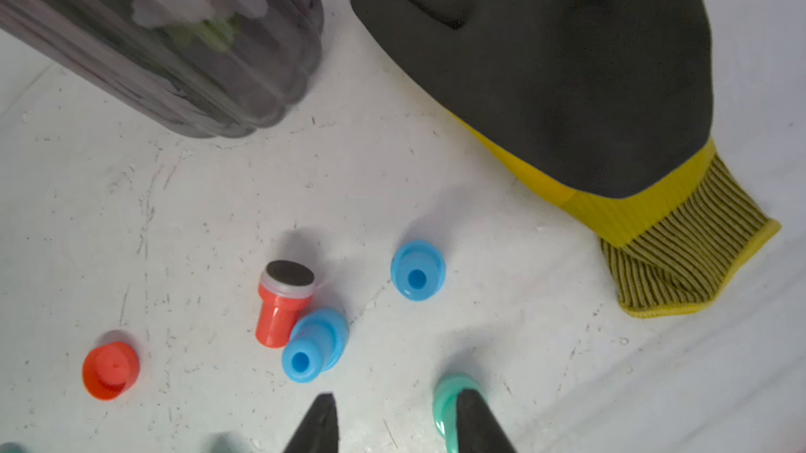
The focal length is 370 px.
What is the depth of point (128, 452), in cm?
19.6
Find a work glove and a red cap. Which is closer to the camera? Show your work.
Work glove: pixel (565, 57), depth: about 16.7 cm
Red cap: pixel (112, 361), depth: about 19.7 cm
Comparison: 16.7 < 19.7
Closer to the camera: work glove
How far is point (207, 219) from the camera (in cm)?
19.7
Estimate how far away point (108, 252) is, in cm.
20.1
